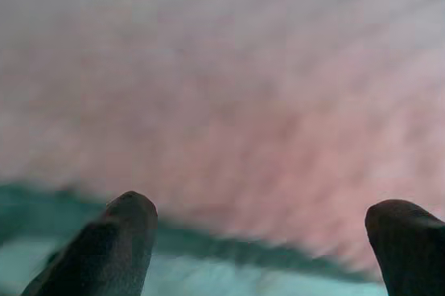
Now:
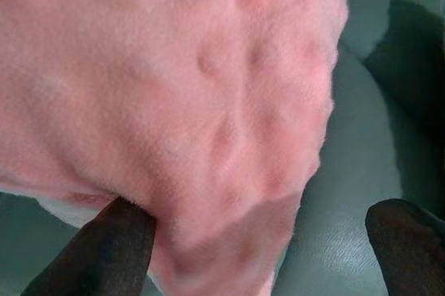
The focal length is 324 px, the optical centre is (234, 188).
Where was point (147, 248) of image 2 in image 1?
on the gripper
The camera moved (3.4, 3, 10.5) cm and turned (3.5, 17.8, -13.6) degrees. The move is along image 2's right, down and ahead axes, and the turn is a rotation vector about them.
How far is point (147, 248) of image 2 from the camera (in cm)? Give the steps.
In image 1: it moves with the camera, so can't triangulate
Depth ≈ 8.8 cm
